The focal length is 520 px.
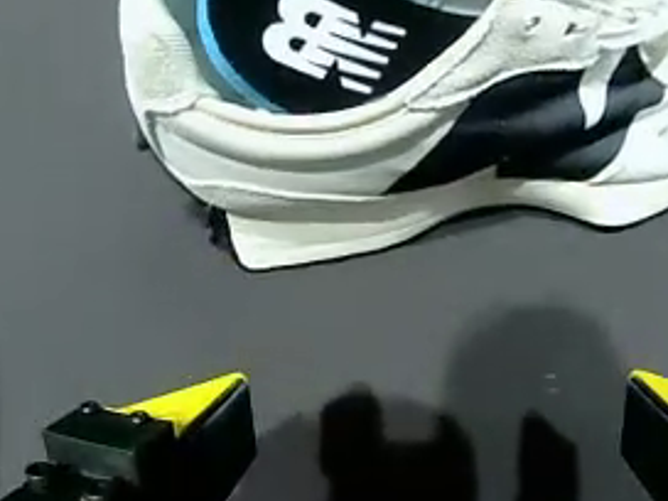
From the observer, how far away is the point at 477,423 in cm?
18.6

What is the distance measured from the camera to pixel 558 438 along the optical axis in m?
0.18

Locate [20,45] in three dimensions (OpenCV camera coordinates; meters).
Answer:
(-0.244, -0.141, 0.319)

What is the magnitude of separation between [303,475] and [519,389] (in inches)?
3.57

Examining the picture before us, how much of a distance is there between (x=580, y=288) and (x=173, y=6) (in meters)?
0.18

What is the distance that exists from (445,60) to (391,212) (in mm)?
78

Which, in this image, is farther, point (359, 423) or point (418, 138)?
point (359, 423)

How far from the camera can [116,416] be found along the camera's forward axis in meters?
0.08

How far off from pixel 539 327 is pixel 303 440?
10.3cm

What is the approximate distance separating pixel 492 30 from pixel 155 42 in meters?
0.09

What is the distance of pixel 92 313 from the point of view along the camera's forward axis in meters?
0.23

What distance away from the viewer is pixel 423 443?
0.19m

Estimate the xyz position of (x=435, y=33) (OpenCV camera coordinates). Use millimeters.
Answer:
(35, -78, 173)

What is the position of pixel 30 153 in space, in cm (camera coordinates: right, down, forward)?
(-18.9, -5.2, 27.7)

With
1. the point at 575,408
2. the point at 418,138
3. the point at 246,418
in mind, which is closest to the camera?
the point at 246,418

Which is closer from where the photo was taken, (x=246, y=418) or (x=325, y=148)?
(x=246, y=418)

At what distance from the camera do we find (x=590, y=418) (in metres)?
0.18

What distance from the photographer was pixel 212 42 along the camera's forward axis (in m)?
0.13

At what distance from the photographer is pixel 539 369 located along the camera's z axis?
188 mm

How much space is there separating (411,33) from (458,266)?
9.4 cm

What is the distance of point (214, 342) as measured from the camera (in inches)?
8.55

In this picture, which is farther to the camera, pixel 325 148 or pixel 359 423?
pixel 359 423

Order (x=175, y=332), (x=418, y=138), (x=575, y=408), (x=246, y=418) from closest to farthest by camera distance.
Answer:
(x=246, y=418), (x=418, y=138), (x=575, y=408), (x=175, y=332)
